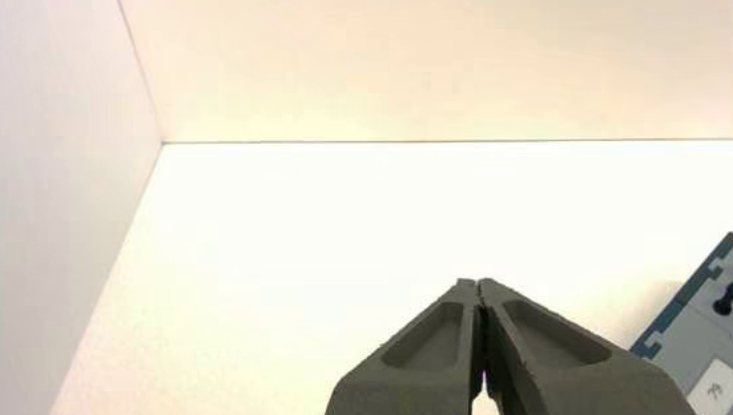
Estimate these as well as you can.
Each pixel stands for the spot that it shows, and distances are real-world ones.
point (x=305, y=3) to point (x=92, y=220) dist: 0.285 m
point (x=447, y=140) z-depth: 0.677 m
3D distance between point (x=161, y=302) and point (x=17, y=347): 0.119 m
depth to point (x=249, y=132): 0.699 m
